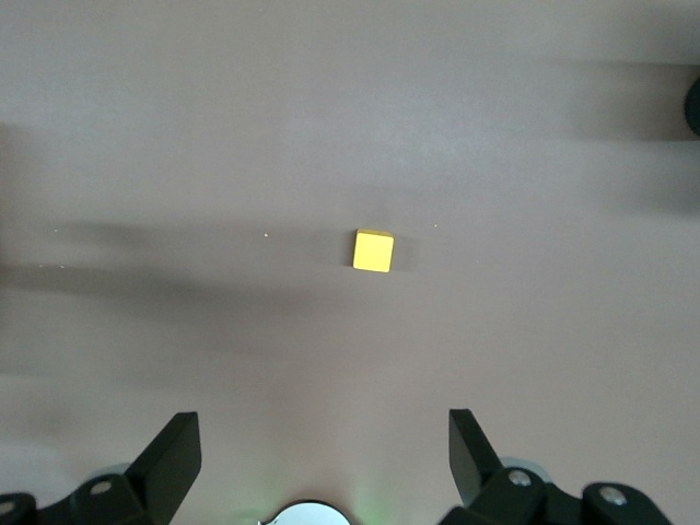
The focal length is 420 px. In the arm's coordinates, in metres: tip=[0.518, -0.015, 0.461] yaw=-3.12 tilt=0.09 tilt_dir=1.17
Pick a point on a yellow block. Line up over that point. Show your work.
Yellow block: pixel (373, 245)
Going straight down, the gripper lands at: (353, 242)
Gap right in the picture ≈ 0.027 m
Gap up in the picture ≈ 0.003 m
Picture right, in the arm's axes = (cos(yaw), sin(yaw)) = (cos(-3.12), sin(-3.12)) = (-1.000, -0.022)
Picture up, in the arm's axes = (-sin(yaw), cos(yaw)) = (0.022, -1.000)
Move = gap right × picture right + gap up × picture up = 0.027 × (-1.000, -0.022) + 0.003 × (0.022, -1.000) = (-0.027, -0.004) m
Goal = tip + move = (0.518, -0.015) + (-0.027, -0.004) = (0.491, -0.019) m
Length of the move = √((-0.027)² + (-0.004)²) = 0.027 m
Lined up before moving (within 0.02 m)? 0.027 ≥ 0.02, so no
